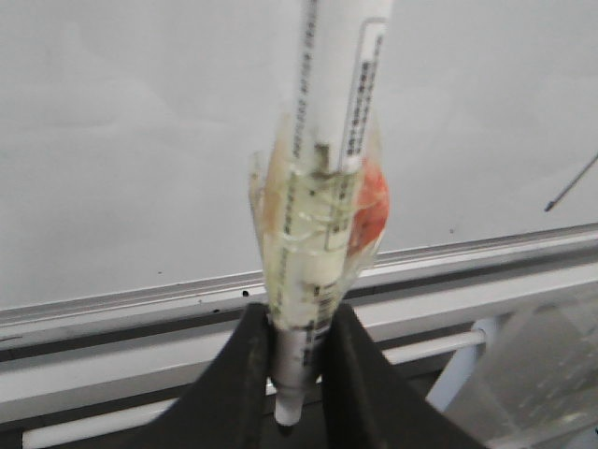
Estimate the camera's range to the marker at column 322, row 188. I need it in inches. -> 3.4
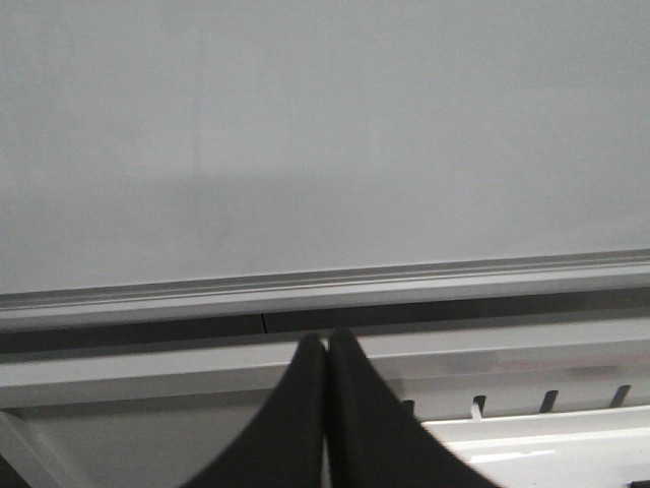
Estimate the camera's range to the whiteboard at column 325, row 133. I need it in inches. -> 7.8
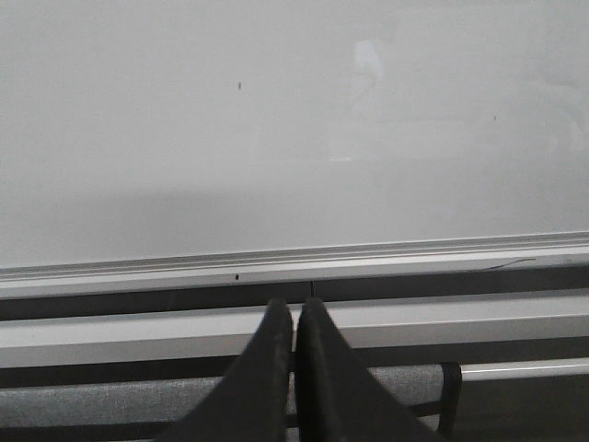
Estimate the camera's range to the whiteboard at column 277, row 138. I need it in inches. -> 8.1
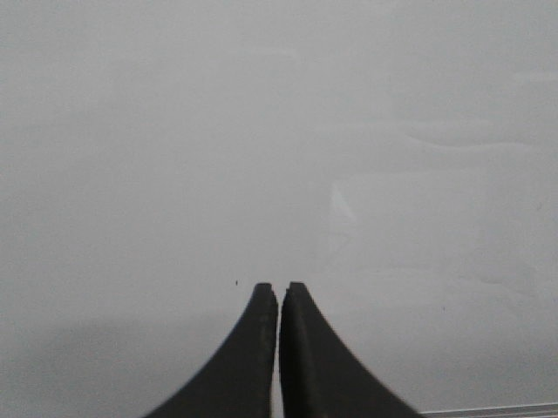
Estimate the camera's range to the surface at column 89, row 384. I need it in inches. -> 9.6
